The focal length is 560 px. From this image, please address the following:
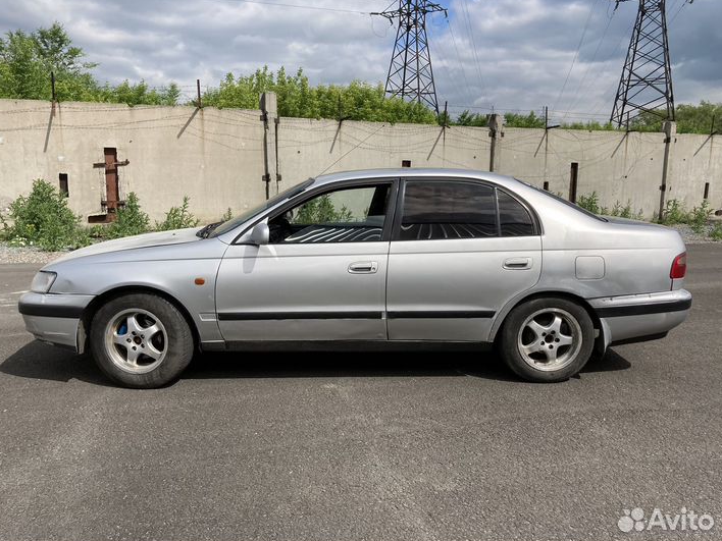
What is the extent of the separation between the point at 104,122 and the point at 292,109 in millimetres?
7386

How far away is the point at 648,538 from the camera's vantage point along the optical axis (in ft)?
8.05

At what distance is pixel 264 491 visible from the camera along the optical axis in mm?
2800

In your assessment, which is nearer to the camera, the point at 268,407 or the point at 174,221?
the point at 268,407

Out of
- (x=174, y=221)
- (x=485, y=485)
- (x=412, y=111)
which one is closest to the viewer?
(x=485, y=485)

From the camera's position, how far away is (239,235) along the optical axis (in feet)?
13.3

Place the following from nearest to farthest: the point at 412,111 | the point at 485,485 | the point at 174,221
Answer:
the point at 485,485, the point at 174,221, the point at 412,111

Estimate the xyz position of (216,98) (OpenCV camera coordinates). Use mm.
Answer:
(-6125, -7317, 23797)

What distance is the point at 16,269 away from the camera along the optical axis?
30.6 feet

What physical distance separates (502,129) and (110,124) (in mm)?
10919

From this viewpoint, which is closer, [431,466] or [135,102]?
[431,466]

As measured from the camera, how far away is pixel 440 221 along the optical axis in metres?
4.17

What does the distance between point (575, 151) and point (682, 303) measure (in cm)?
1538

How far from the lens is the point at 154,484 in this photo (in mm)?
2862

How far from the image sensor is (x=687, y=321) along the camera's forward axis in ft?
20.3

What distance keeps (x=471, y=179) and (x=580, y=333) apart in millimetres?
1407

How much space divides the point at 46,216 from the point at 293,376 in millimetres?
9905

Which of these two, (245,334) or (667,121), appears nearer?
(245,334)

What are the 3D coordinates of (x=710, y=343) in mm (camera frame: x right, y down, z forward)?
(3301, 694, 5312)

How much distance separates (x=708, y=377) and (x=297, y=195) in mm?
3505

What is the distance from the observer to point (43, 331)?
13.3ft

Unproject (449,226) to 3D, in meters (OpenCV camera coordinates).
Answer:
(0.65, -0.32, 4.16)

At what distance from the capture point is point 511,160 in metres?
17.3
